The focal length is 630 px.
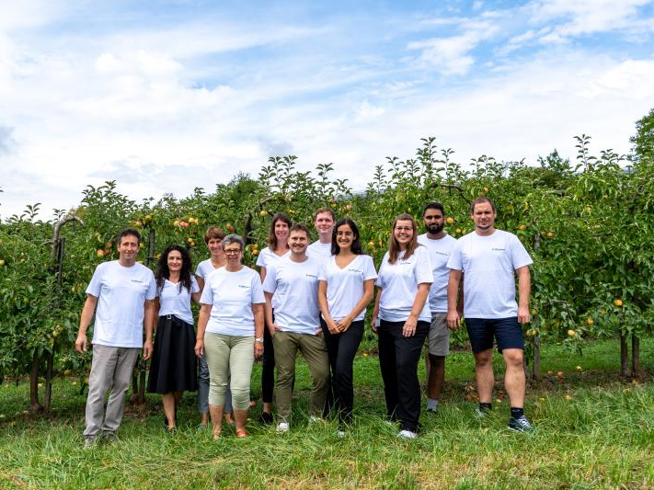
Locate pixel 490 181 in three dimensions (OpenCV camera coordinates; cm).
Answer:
(168, -65, 647)

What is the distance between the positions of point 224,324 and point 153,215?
2.01m

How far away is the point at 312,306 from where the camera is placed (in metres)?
4.61

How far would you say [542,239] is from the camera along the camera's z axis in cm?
660

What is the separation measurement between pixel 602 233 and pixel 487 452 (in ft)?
12.7

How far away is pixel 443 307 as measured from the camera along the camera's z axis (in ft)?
16.7

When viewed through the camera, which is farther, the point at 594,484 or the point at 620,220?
the point at 620,220

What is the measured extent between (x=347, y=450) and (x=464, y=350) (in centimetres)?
696

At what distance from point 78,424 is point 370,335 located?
123 inches

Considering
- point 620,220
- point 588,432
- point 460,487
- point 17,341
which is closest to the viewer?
point 460,487

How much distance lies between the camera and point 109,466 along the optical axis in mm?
3952

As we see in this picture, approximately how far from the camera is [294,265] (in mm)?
4667

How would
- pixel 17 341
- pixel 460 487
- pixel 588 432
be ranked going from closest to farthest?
pixel 460 487
pixel 588 432
pixel 17 341

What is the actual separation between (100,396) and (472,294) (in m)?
2.82

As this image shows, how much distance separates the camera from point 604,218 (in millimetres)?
6925

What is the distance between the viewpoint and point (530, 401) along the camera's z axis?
535cm

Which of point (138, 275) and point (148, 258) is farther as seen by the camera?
point (148, 258)

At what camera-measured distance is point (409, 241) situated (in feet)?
14.6

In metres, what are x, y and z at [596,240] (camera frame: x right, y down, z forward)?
(2.86, -0.05, 6.71)

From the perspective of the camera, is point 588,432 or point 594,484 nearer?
point 594,484

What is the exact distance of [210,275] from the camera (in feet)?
15.4

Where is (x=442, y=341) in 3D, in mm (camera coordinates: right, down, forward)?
(952, 794, 5182)

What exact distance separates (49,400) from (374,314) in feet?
12.3
